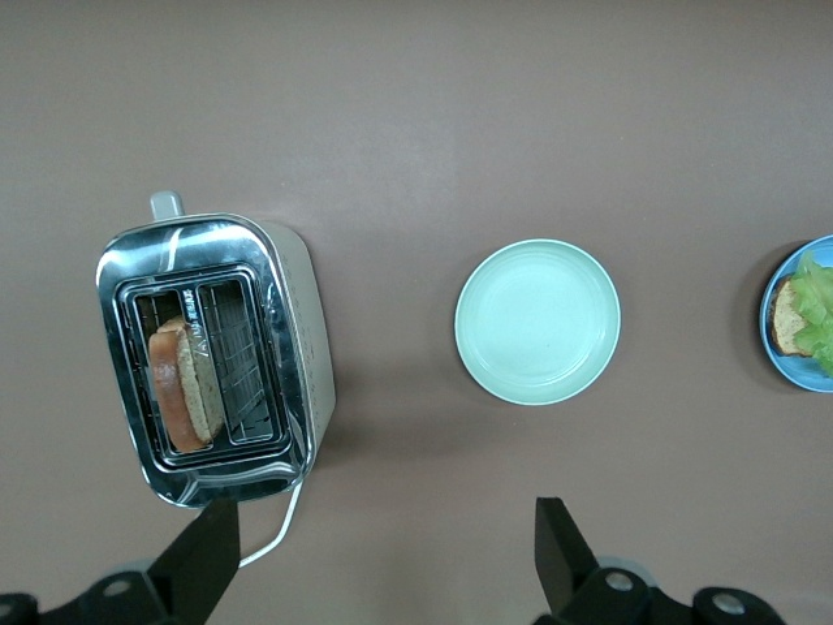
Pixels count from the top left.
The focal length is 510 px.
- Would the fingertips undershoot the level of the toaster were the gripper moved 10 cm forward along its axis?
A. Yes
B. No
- A. Yes
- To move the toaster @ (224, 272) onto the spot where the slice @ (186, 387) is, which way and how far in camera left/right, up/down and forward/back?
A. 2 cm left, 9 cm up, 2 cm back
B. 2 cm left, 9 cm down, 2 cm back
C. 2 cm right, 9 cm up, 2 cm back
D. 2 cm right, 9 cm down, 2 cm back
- B. 2 cm left, 9 cm down, 2 cm back
